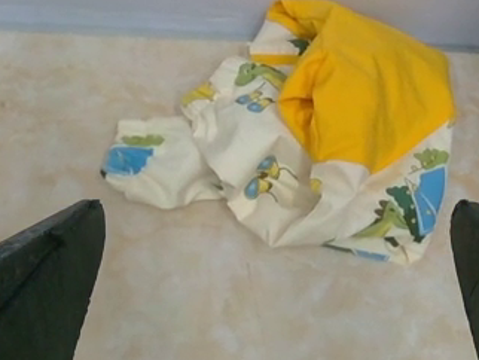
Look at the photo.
Question: Could you estimate how far the crumpled cloth at pixel (322,134) is from the fingertips of the gripper in centimetres? Round it. Return JSON.
Answer: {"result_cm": 30}

